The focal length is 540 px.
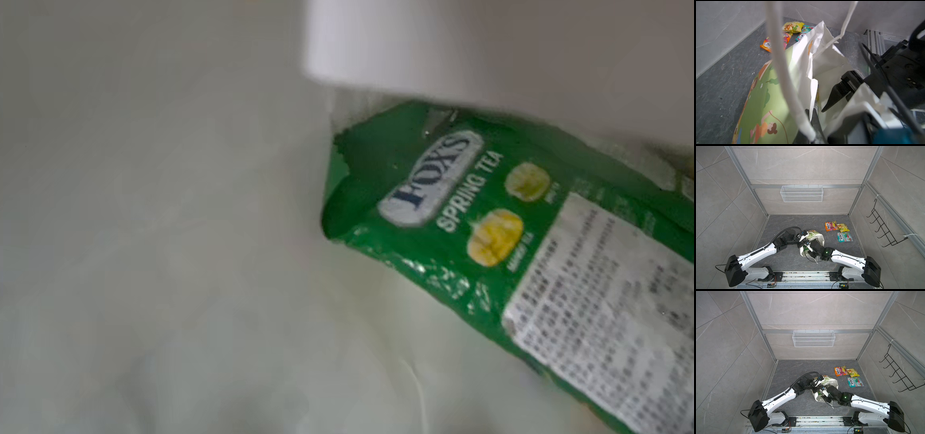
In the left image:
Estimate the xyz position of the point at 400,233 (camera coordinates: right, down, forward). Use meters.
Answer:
(0.014, 0.004, 0.139)

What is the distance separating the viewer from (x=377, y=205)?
14.5 cm

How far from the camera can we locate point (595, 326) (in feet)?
0.402

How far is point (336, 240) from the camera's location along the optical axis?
0.145m

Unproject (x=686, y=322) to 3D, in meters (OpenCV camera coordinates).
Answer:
(0.085, 0.026, 0.122)

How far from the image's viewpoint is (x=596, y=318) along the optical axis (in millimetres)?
123

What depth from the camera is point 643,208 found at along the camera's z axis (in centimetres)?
14.3

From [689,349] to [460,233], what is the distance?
0.063m

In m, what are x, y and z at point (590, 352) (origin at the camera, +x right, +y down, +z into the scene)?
(0.058, 0.031, 0.121)

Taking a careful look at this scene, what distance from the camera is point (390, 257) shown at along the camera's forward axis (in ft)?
0.454

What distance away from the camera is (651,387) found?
0.382 ft

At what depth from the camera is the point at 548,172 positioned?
0.148 m

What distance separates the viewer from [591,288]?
0.414ft
